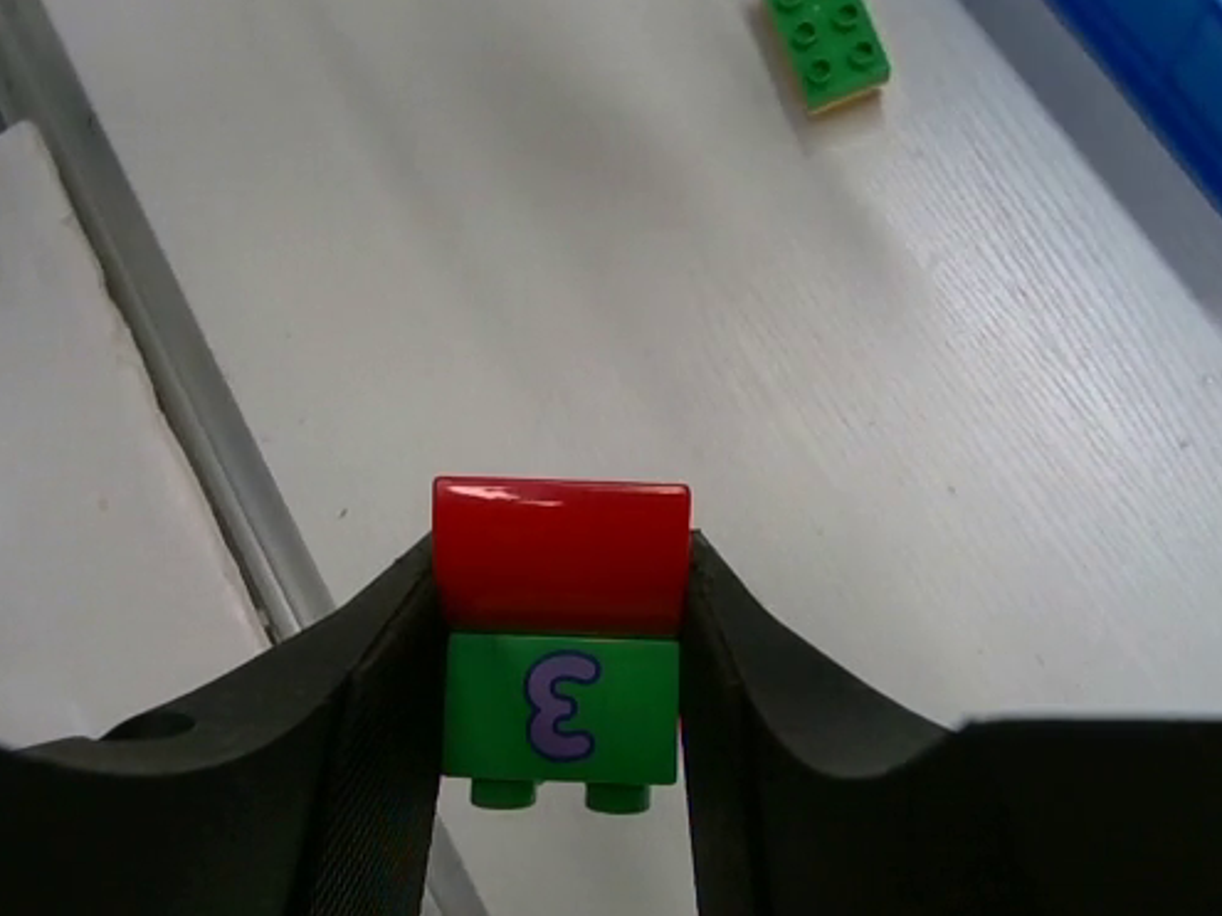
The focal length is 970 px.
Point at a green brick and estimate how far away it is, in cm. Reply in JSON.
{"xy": [815, 6], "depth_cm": 35.4}
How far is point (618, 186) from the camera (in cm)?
39.7
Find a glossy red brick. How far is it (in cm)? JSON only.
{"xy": [536, 556], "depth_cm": 12.2}
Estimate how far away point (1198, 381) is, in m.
0.338
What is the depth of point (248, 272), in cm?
43.6
